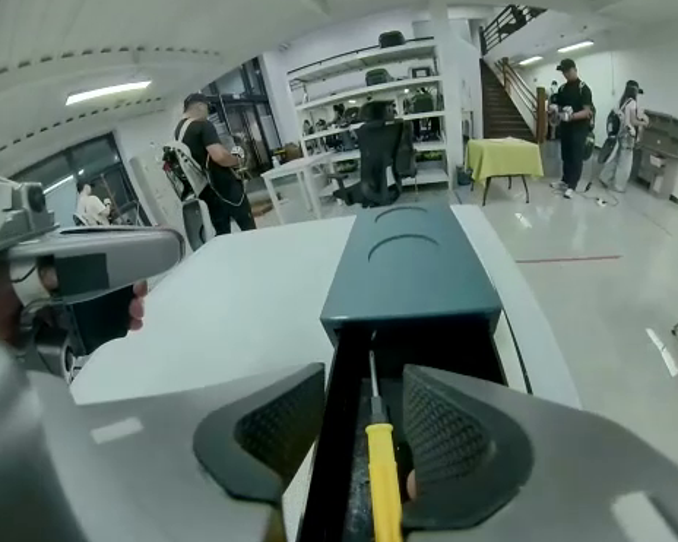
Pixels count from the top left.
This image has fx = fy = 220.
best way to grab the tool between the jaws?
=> Close the jaws gently around its handle and keep the thin metal shaft clear of the box edges.
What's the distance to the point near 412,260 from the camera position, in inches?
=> ~8.5 in
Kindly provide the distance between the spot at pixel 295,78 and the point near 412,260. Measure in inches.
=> ~132.3 in
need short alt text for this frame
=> Wrist-camera view of a gripper over an open drawer-like box on a white table, with people working in the room behind.
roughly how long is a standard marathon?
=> A marathon is about 42.2 kilometres, or 26.2 miles.
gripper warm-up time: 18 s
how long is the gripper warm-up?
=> 18 s
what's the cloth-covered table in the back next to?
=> It's next to the staircase, with a man in a black cap standing on its other side.
